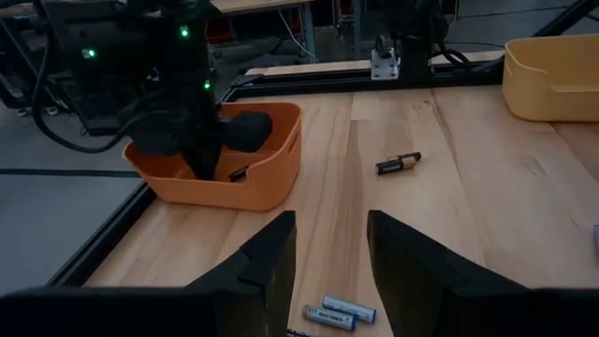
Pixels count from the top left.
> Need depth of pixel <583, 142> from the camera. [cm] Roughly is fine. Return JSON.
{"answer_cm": 38}
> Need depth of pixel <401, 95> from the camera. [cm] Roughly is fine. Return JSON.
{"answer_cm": 55}
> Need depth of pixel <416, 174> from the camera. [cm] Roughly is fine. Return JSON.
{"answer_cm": 37}
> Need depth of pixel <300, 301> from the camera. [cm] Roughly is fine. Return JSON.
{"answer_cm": 26}
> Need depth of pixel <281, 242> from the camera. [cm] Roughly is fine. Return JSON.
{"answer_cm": 8}
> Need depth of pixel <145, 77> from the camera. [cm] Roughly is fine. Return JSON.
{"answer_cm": 30}
